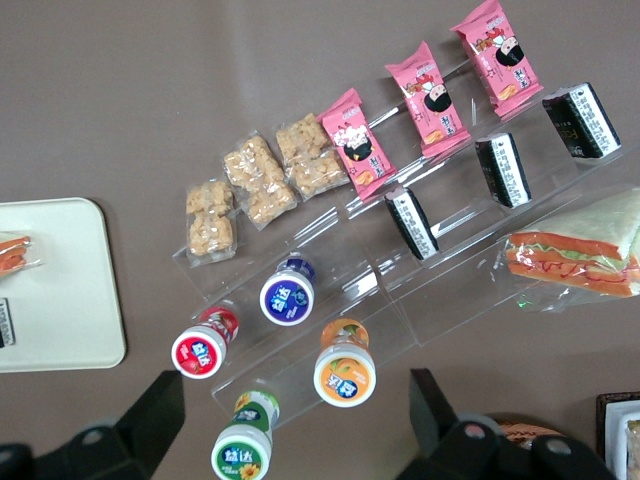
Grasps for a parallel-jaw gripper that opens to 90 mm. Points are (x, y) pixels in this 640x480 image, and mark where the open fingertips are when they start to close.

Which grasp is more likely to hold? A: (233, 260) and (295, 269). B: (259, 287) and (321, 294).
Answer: B

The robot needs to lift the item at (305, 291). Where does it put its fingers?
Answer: [[259, 276], [321, 305]]

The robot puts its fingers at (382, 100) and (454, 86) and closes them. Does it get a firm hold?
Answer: Yes

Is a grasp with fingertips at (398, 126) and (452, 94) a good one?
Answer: Yes

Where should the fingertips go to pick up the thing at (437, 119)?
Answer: [[399, 122], [450, 93]]

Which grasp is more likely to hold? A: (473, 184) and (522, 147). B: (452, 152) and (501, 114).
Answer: A

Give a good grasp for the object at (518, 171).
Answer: [[475, 192], [528, 166]]

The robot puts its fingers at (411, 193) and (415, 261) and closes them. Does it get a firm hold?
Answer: No

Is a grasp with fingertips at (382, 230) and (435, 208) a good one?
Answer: Yes

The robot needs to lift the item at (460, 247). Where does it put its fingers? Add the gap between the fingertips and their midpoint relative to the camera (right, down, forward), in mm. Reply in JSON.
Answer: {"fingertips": [[386, 249], [440, 205]], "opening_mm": 76, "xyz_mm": [99, -14, 430]}

